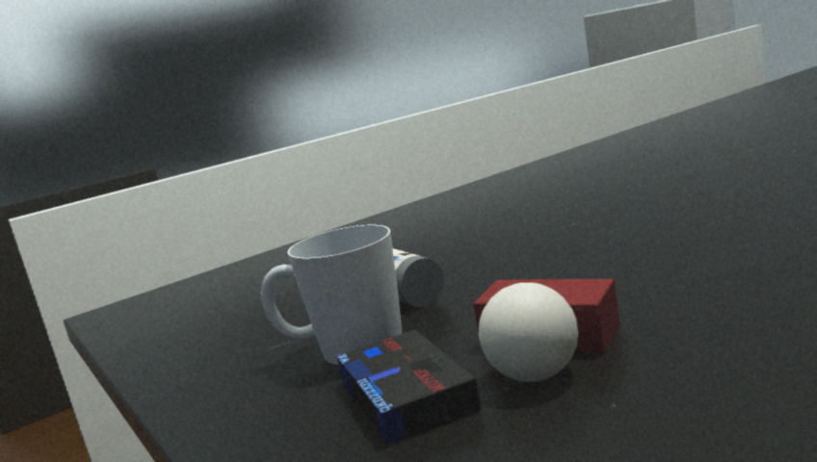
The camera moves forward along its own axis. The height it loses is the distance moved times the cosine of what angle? 76 degrees
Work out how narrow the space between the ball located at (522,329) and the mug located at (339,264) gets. 3.7 inches
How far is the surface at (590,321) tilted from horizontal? 90 degrees
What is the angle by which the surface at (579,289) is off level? 0 degrees
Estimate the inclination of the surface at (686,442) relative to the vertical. 90 degrees
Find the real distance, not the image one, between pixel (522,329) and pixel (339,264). 6.2 inches
